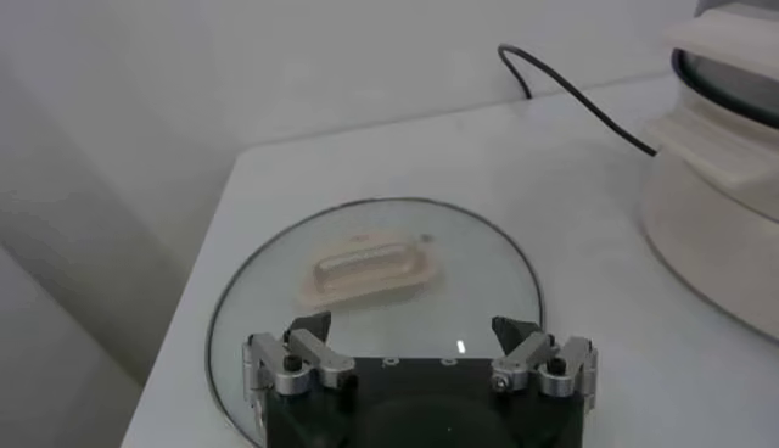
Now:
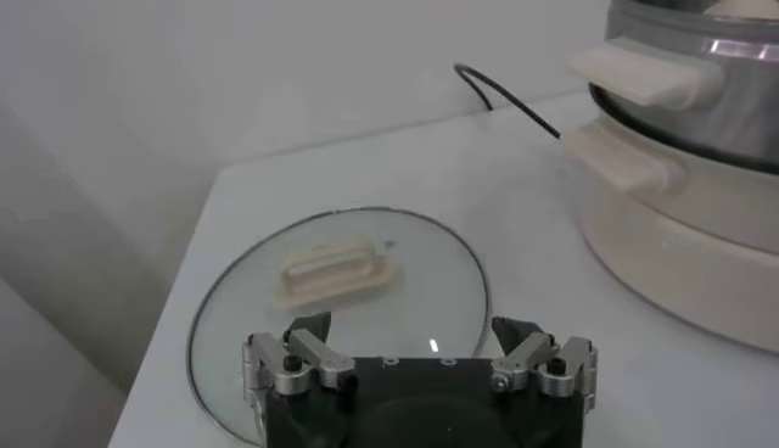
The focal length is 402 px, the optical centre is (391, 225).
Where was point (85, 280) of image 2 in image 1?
[101, 263]
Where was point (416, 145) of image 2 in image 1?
[452, 133]
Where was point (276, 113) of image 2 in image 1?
[304, 95]
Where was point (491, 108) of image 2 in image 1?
[530, 97]
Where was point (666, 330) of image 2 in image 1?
[757, 352]
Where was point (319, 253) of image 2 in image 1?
[355, 247]
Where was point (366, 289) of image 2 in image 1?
[403, 287]
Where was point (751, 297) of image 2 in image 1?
out of view
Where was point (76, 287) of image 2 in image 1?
[91, 270]
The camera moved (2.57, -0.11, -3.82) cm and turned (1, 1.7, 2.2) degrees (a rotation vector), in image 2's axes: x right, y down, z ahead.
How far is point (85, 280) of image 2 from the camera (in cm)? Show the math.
Match in image 1: (101, 263)
Lens distortion: small
Corrected for the turn = (101, 263) rotated by (-1, -1.7, -2.2) degrees = (84, 283)
Disparity in y = 283 - 280 = 3 px, too small to triangulate
Depth ≈ 72.8 cm
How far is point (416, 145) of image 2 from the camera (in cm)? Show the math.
Match in image 1: (452, 133)
Lens distortion: small
Corrected for the turn = (452, 133) rotated by (-1, -1.7, -2.2) degrees = (436, 139)
Disparity in x = 436 - 416 = 20 px
Pixels from centre = 436 - 391 = 45 px
Depth = (focal length * move right - pixels from centre * move ahead) / disparity = (402 * 2.57 - 45 * (-3.82)) / 20 = (1033.14 - (-171.9)) / 20 = 1205.04 / 20 = 60.3 cm
